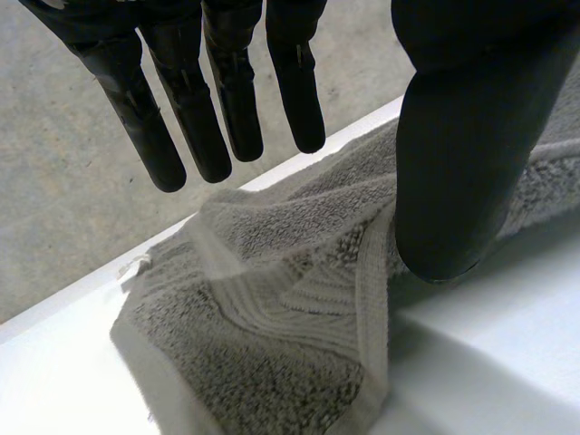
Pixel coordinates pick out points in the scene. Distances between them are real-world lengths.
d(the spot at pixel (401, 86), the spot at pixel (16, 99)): 71.0 cm.
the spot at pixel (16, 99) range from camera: 51.1 cm.
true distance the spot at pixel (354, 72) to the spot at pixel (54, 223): 61.7 cm.
